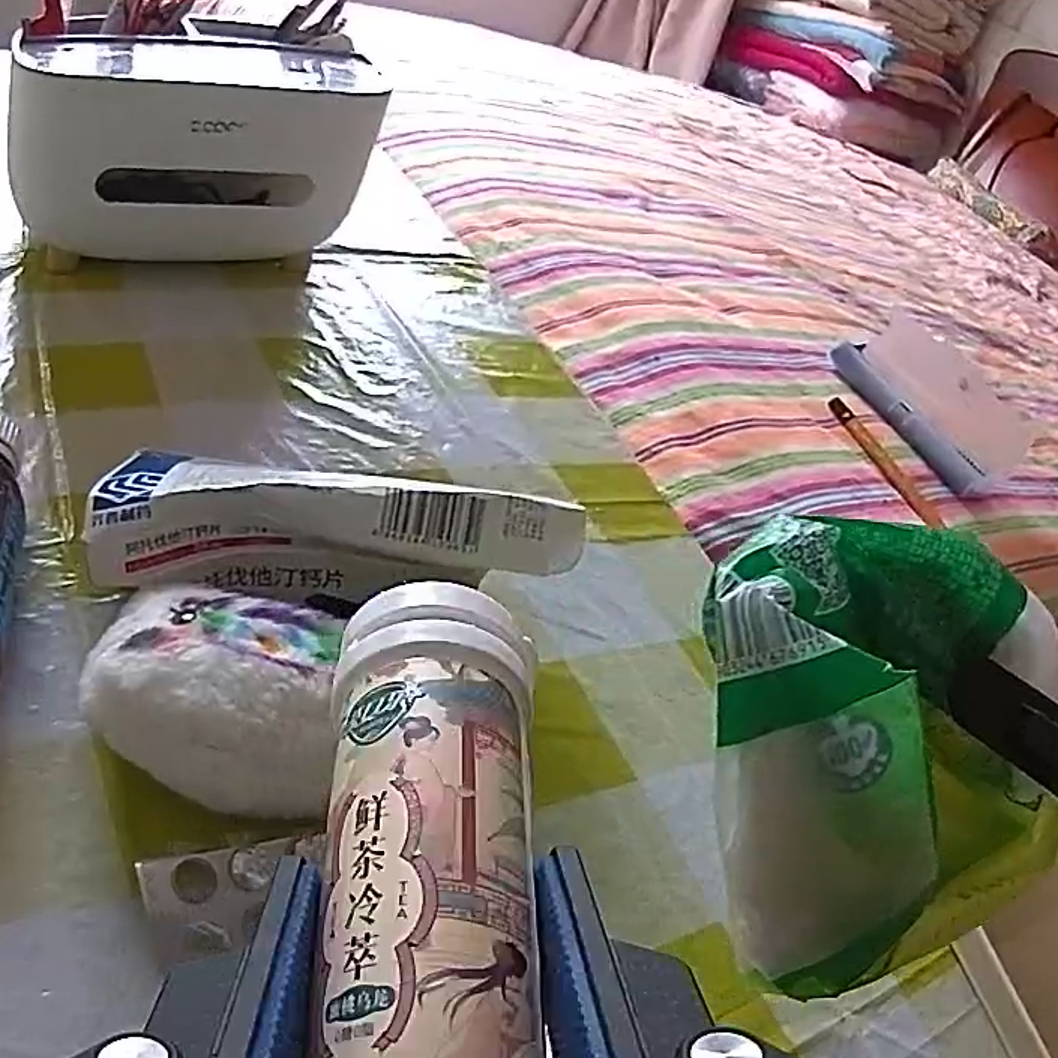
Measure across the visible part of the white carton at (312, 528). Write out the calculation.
True span ~ 15.3 cm
Edges: (86, 516), (583, 544)
Span in pixels = sqrt((583 - 86)**2 + (544 - 516)**2) = 498 px
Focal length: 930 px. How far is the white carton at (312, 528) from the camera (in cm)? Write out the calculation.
Depth = focal length * true span / span in pixels = 930 * 15.3 / 498 = 28.6 cm
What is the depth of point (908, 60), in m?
1.93
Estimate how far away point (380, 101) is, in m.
0.42
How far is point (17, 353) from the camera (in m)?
0.38
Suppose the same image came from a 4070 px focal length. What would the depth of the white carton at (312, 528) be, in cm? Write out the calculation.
Depth = focal length * true span / span in pixels = 4070 * 15.3 / 498 = 125.0 cm
